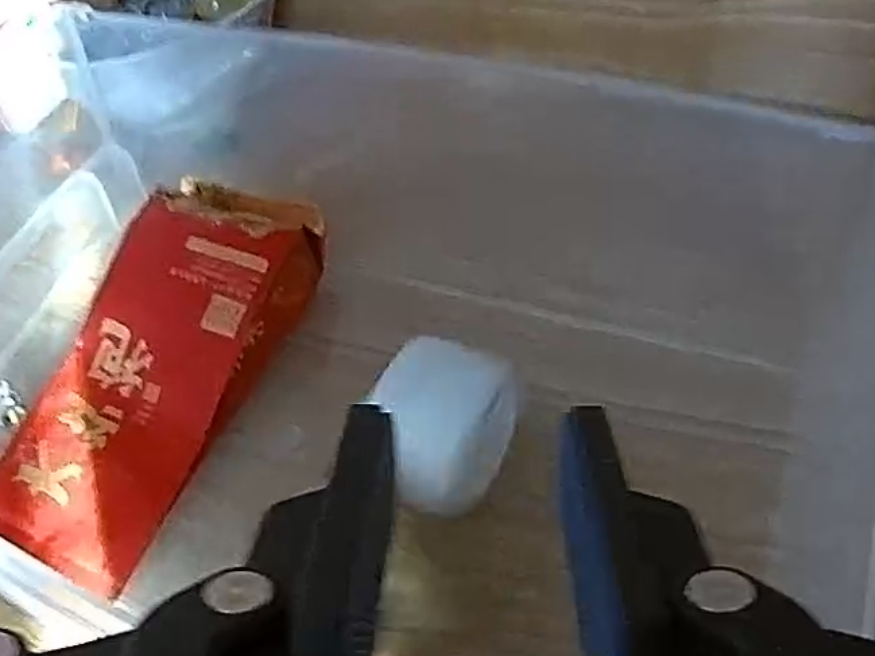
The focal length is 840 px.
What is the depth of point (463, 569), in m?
0.19
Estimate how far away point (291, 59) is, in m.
0.23
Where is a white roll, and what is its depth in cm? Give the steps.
Location: (449, 420)
Opposite edges: (407, 508), (464, 345)
Apparent span = √((464 − 407)² + (508 − 345)²) = 173 px
Real span ≈ 3.8 cm
Distance = focal length × real span ÷ apparent span = 840 × 3.8 ÷ 173 = 18.5 cm
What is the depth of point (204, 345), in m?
0.21
